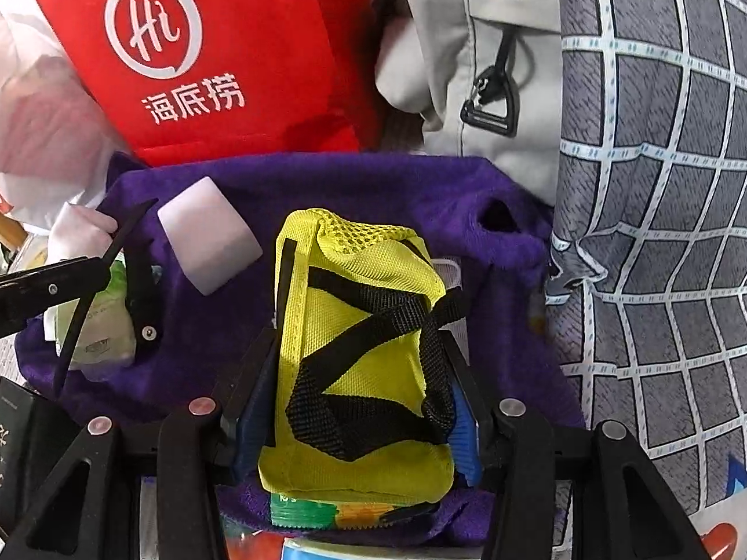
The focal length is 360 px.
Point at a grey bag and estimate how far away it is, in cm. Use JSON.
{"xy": [470, 55], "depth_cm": 17.3}
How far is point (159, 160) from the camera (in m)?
0.28
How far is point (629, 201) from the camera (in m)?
0.12
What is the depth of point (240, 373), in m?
0.09
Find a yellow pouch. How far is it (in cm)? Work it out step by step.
Pixel: (364, 398)
Endpoints: (281, 351), (445, 365)
Size in the image = sqrt((445 - 281)**2 + (365 - 351)**2) = 165 px
Actual size ~ 4.8 cm
Depth = focal length * actual size / size in the image = 360 * 4.8 / 165 = 10.5 cm
